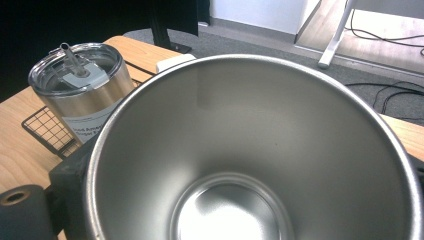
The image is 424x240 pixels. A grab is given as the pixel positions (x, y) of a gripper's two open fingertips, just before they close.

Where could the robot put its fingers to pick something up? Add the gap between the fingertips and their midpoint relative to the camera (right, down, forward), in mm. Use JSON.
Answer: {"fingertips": [[60, 71], [92, 59]], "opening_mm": 28, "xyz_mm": [-117, -47, 188]}

